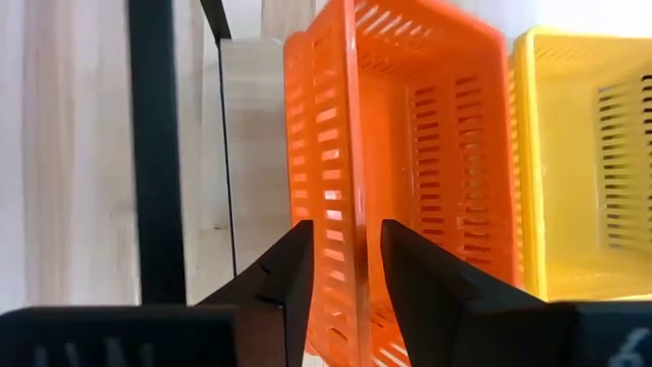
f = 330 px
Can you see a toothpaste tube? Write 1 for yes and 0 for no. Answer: 0
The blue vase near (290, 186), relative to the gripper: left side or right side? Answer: Not in view
